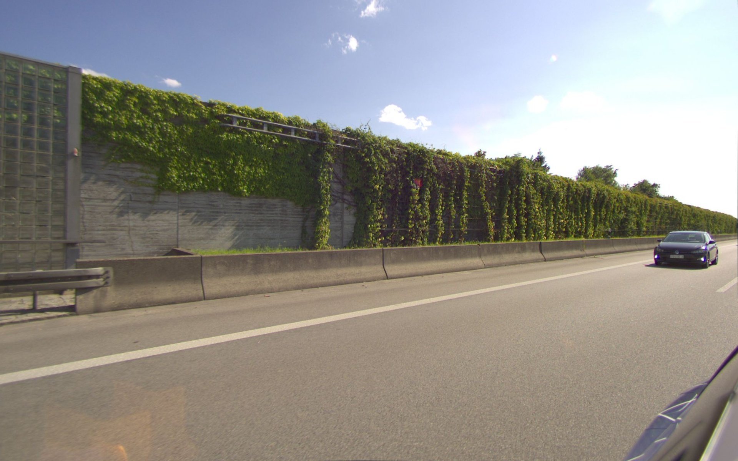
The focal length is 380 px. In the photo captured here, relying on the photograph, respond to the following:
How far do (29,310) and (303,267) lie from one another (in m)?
4.96

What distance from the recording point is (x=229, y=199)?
32.6 ft

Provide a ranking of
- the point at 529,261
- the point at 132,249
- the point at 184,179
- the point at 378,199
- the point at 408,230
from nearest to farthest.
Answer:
1. the point at 132,249
2. the point at 184,179
3. the point at 378,199
4. the point at 408,230
5. the point at 529,261

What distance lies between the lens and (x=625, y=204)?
96.7 feet

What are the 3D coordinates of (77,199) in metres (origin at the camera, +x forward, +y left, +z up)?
(7.37, 5.53, 0.49)

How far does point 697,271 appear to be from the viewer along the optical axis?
13486mm

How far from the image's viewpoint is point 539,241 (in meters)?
17.2

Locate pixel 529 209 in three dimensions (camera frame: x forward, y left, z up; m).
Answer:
(19.73, -8.54, 0.80)

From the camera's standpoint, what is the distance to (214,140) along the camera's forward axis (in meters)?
9.54

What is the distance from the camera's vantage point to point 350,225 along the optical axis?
41.3ft

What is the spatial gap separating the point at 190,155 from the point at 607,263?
16.3m

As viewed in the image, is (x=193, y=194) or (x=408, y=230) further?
(x=408, y=230)

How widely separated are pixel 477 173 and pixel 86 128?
14362 millimetres

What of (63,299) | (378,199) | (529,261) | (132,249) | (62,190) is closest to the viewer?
(63,299)

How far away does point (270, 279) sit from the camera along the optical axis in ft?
27.9

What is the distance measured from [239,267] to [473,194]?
11674 mm

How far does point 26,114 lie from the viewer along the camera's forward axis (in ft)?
22.9

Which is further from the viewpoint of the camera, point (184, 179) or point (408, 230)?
point (408, 230)

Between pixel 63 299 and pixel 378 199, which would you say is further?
pixel 378 199

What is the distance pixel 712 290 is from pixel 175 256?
12233 mm

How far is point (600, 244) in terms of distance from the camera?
72.5ft

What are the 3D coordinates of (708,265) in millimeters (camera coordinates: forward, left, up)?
(15148, -13689, -1505)

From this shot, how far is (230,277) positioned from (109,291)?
213 cm
